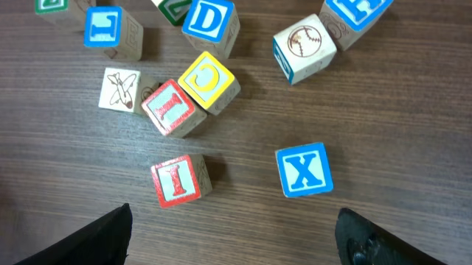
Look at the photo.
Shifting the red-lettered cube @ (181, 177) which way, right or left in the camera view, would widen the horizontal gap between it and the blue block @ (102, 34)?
Right.
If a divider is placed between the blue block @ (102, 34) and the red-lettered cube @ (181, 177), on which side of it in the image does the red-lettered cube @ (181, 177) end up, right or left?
Right.
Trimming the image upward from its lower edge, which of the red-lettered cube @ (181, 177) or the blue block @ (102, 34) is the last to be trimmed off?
The blue block.
